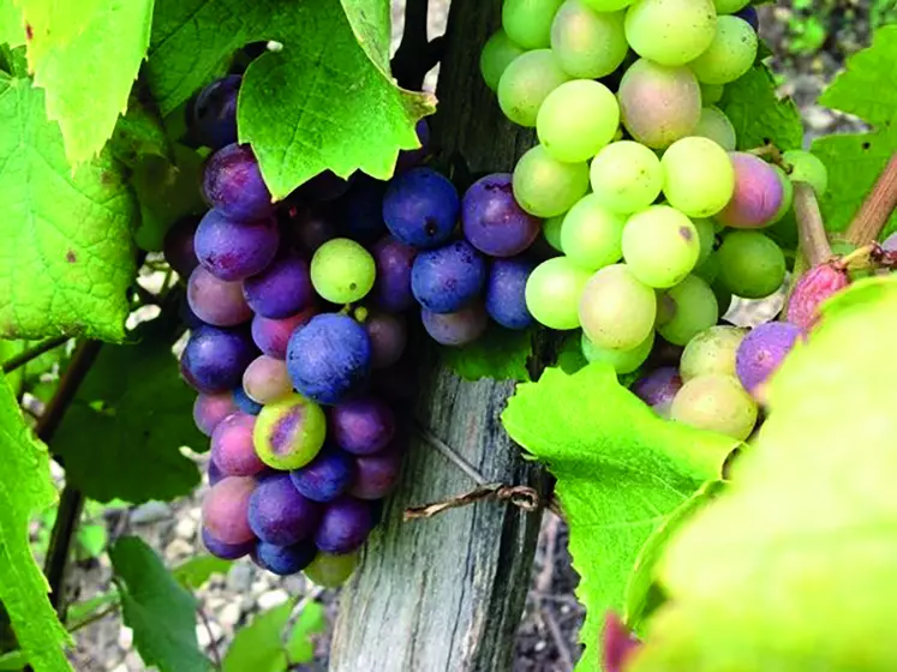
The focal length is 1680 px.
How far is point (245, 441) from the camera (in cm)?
34.4
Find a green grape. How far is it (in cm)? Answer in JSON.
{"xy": [716, 406], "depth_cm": 28.4}
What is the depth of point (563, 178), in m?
0.311
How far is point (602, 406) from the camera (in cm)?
28.4
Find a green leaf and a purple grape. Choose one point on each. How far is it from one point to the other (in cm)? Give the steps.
Green leaf: pixel (608, 474), depth ≈ 30.2 cm
Purple grape: pixel (329, 358), depth ≈ 32.0 cm
Difference across the image ≈ 5.5 cm
Depth difference = 32.0 - 30.2 = 1.8 cm
Total distance = √(difference across the image² + depth difference²) = √(5.5² + 1.8²) = 5.8 cm
